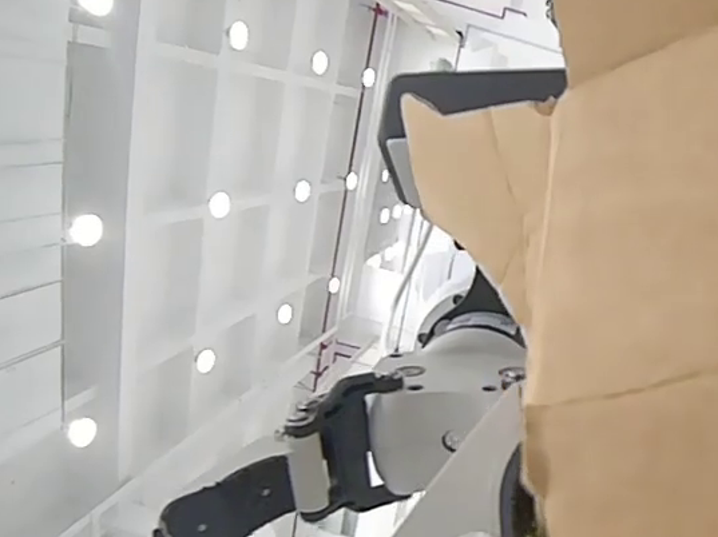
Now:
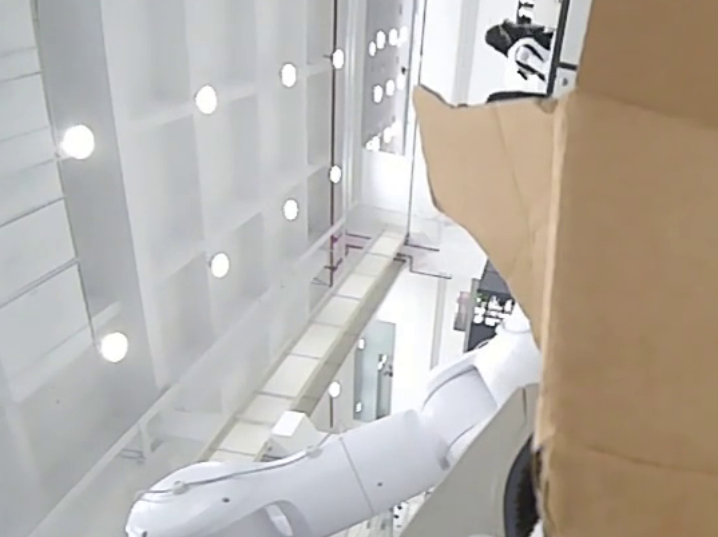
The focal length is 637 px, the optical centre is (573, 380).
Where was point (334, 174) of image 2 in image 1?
[333, 285]
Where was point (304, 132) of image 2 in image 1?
[309, 244]
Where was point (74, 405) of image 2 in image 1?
[27, 491]
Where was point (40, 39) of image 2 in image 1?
[68, 132]
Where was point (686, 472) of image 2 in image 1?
moved
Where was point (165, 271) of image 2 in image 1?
[149, 363]
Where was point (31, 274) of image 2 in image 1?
[11, 353]
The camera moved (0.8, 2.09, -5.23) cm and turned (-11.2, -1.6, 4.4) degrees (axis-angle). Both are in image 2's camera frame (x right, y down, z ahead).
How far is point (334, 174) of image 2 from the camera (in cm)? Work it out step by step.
Match in image 1: (333, 285)
Lens distortion: small
With the camera's turn undone = (333, 285) rotated by (11.2, 1.6, -4.4) degrees = (331, 173)
Disparity in x = 331 − 334 = -3 px, too small to triangulate
Depth by eye ≈ 728.4 cm
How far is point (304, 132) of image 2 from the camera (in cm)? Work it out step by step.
Match in image 1: (309, 244)
Lens distortion: small
With the camera's turn undone = (309, 244) rotated by (11.2, 1.6, -4.4) degrees = (299, 131)
Disparity in x = 299 − 304 = -5 px, too small to triangulate
Depth by eye ≈ 690.0 cm
